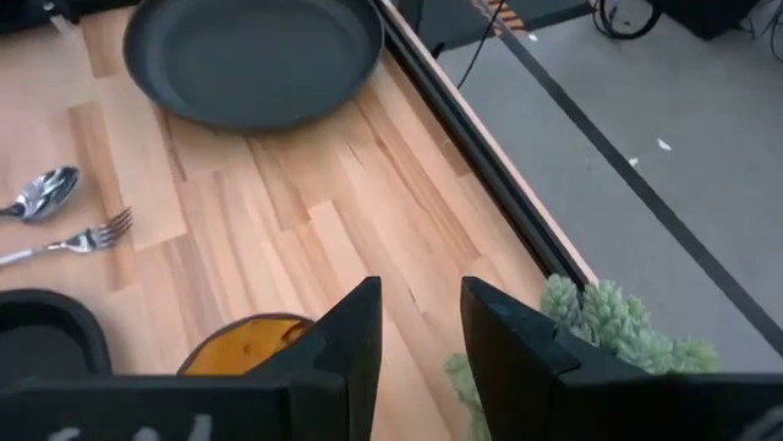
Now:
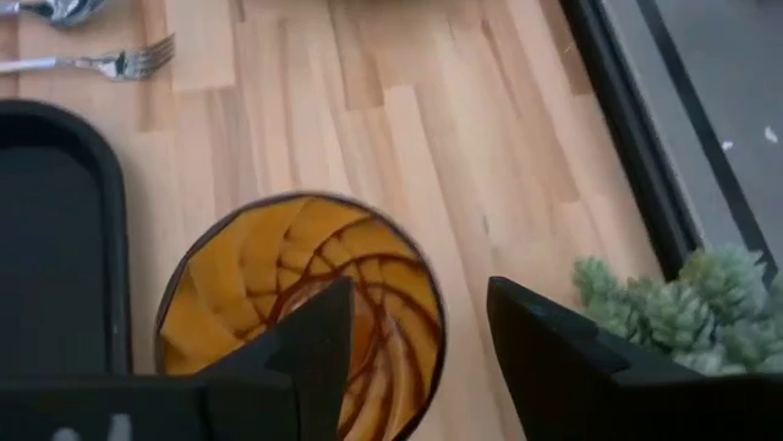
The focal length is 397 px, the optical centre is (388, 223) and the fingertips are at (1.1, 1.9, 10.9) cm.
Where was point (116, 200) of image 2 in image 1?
[100, 353]
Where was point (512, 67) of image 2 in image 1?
[405, 167]
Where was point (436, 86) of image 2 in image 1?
[349, 196]
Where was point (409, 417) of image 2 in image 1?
out of view
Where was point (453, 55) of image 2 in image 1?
[358, 169]
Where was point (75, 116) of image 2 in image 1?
[53, 293]
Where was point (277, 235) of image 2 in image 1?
[239, 351]
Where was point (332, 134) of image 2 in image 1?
[273, 253]
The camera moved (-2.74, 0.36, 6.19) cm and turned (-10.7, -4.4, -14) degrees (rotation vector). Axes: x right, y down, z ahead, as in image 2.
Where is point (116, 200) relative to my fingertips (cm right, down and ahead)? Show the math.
In image 1: (100, 353)
Lens distortion: small, but the parallax is too slight for a reliable depth
Estimated depth ~ 21.8 cm
Right of the camera ~ -15.1 cm
Down from the camera ~ -1.3 cm
From the fingertips = (right, down, depth) - fingertips = (-15.1, -1.3, 21.8) - (1.1, 1.9, 10.9) = (-16.2, -3.2, 10.9) cm
Between the fingers? no
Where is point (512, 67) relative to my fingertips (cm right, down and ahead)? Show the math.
In image 1: (405, 167)
Lens distortion: small
Corrected for the turn = (405, 167) rotated by (10.7, 4.4, 14) degrees = (460, 98)
Shift in x = 460 - 512 = -52 px
Pixels from centre = 460 - 388 = 72 px
Depth = (focal length * move right - pixels from centre * move ahead) / shift = (397 * (-2.74) - 72 * 6.19) / (-52) = (-1087.78 - 445.68) / (-52) = -1533.46 / (-52) = 29.5 cm
Right of the camera = (x - centre x) * depth / focal length = (512 - 388) * 29.5 / 397 = 9.2 cm
Down from the camera = (y - centre y) * depth / focal length = (67 - 223) * 29.5 / 397 = -11.6 cm
From the fingertips = (right, down, depth) - fingertips = (9.2, -11.6, 29.5) - (1.1, 1.9, 10.9) = (8.1, -13.5, 18.6) cm
Between the fingers? no
